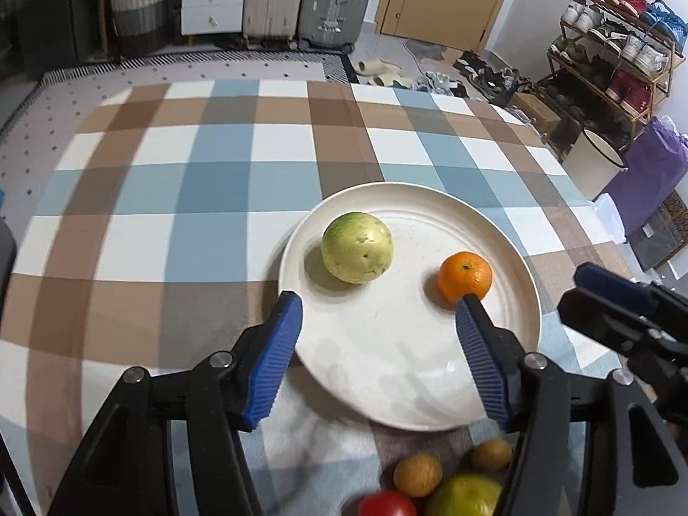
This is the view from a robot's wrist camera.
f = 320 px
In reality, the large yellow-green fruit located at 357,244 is 4.6 centimetres wide.
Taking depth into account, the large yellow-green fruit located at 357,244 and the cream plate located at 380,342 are 6.9 centimetres apart.
